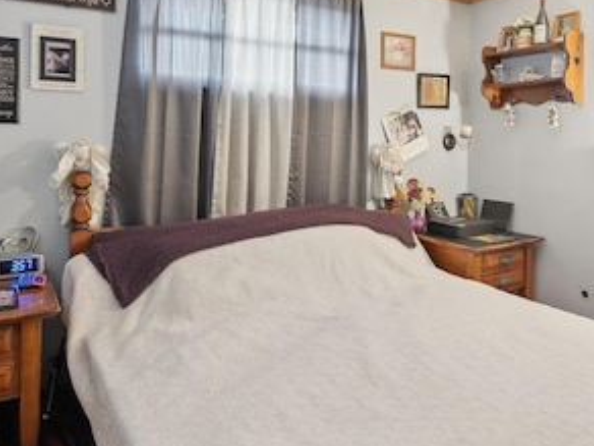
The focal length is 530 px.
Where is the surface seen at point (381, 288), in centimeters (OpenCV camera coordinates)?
(40, 29, 253)

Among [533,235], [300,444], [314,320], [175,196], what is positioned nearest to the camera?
[300,444]

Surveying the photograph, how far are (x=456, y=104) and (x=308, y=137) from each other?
4.18 ft

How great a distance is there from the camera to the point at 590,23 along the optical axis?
2.84 meters

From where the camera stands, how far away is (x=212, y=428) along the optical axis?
1.39 metres

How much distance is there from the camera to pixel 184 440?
52.6 inches

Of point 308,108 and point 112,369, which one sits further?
point 308,108

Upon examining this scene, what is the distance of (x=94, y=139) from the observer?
98.1 inches

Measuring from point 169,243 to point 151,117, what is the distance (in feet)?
2.07

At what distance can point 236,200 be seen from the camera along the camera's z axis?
2.78 m

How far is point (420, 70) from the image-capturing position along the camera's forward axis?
3385 mm

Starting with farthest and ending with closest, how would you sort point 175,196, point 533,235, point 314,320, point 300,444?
1. point 533,235
2. point 175,196
3. point 314,320
4. point 300,444

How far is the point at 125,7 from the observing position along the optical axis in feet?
8.02

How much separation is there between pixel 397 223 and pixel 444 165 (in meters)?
0.86

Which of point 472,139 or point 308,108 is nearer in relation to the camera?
point 308,108

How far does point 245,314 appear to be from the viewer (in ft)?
7.14

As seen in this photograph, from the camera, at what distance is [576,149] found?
3004 millimetres

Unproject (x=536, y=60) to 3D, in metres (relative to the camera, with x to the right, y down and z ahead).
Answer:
(1.50, -1.03, 3.12)

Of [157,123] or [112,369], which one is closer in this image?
[112,369]

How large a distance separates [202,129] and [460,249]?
1603 mm

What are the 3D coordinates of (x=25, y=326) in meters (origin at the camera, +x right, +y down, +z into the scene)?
(-0.94, 0.34, 1.94)

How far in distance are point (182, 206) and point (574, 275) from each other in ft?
7.53

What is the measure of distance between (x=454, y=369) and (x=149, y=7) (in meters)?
2.05
